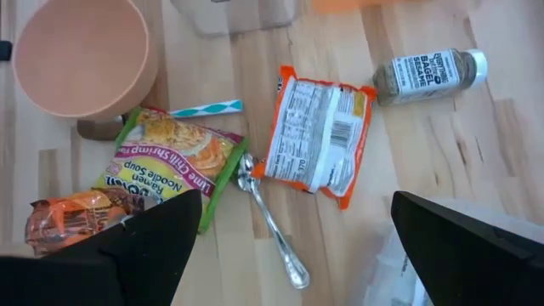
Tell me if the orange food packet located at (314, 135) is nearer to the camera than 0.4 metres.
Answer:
Yes.
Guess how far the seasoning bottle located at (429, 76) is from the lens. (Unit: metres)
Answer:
Approximately 0.295 metres.
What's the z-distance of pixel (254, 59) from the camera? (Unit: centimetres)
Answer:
Approximately 35.7 centimetres.
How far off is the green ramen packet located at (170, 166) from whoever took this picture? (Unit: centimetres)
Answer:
Approximately 29.4 centimetres.
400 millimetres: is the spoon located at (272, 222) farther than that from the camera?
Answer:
No.
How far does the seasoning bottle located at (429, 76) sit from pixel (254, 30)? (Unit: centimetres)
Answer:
Approximately 22.0 centimetres.
